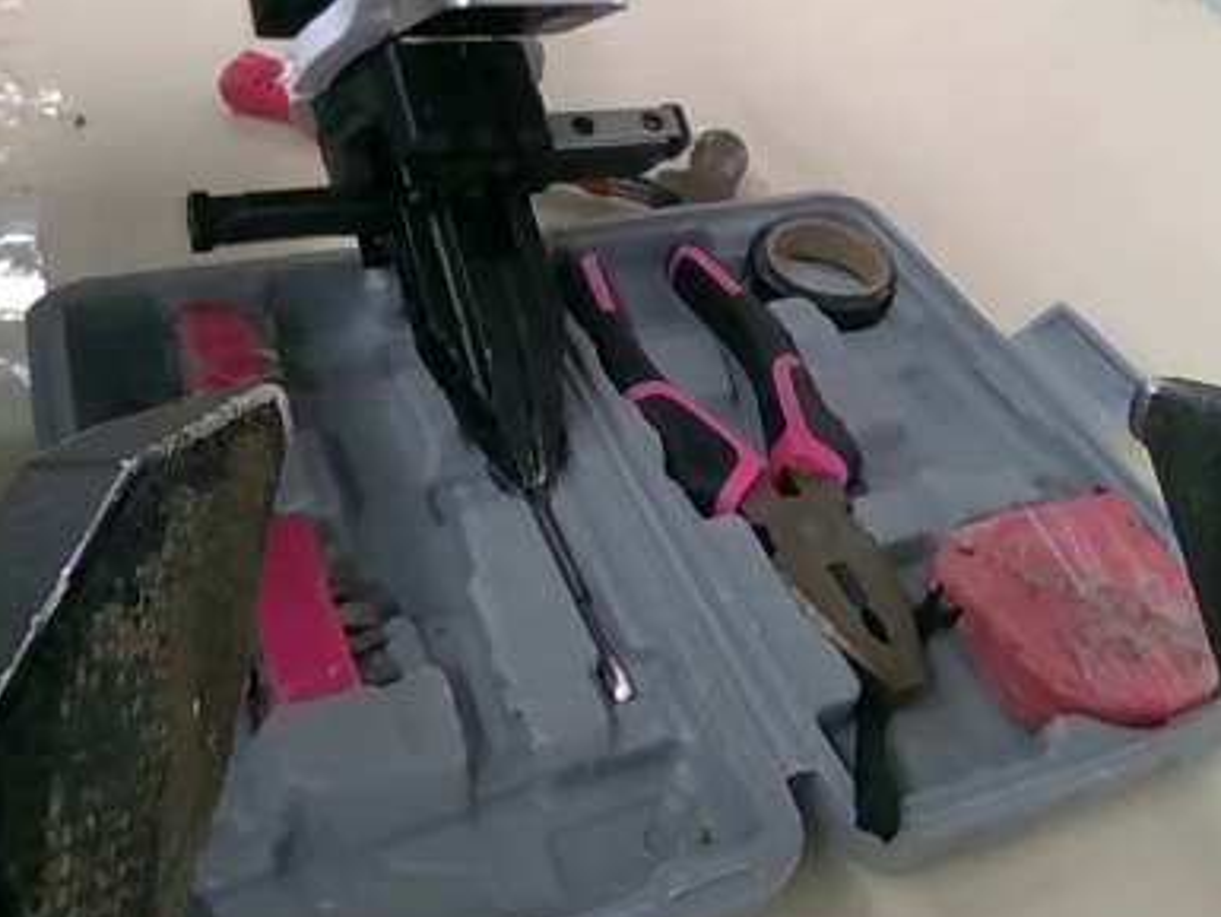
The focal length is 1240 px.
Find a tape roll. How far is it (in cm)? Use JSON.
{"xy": [813, 264], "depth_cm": 35.3}
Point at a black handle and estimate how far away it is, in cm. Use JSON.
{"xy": [261, 207], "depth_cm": 28.9}
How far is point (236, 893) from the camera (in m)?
0.206
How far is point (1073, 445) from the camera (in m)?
0.306
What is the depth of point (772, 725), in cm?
23.6
